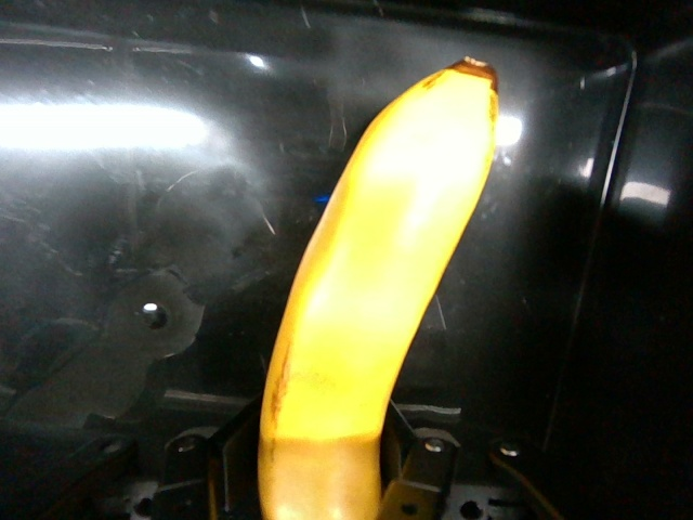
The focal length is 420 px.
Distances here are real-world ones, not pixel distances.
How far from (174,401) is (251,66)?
4.73 inches

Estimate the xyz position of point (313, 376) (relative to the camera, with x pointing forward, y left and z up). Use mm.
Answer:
(110, 10, -29)

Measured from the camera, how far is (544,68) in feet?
0.437

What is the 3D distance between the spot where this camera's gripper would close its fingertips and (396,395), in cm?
3.2

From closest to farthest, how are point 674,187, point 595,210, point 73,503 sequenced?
1. point 73,503
2. point 674,187
3. point 595,210

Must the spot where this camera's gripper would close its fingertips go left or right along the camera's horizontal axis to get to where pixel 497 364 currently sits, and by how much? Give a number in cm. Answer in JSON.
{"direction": "right", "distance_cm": 6.4}

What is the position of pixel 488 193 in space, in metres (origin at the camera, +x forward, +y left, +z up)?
(0.141, -0.047, 0.024)

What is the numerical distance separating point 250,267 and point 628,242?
0.125 meters

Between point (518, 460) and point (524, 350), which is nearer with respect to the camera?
point (518, 460)

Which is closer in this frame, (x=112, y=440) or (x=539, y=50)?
(x=112, y=440)

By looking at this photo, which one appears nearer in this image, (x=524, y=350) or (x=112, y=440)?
(x=112, y=440)

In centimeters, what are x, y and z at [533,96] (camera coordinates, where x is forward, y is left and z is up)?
(13.5, -5.9, 5.4)

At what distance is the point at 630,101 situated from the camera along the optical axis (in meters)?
0.135

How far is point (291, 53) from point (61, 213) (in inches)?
3.68

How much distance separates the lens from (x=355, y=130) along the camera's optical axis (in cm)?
13.6

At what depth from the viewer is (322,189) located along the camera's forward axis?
139 millimetres

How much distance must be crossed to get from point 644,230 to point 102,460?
0.166 metres

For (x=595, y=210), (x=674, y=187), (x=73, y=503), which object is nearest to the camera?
(x=73, y=503)

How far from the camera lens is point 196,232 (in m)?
0.142

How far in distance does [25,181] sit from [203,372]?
0.285ft

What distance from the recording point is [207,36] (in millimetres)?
129

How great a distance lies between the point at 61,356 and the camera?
0.493ft

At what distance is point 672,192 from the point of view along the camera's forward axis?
0.122 meters

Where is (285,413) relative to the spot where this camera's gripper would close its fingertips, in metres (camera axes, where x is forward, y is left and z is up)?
(-0.053, 0.007, 0.023)

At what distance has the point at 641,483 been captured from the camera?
0.411 feet
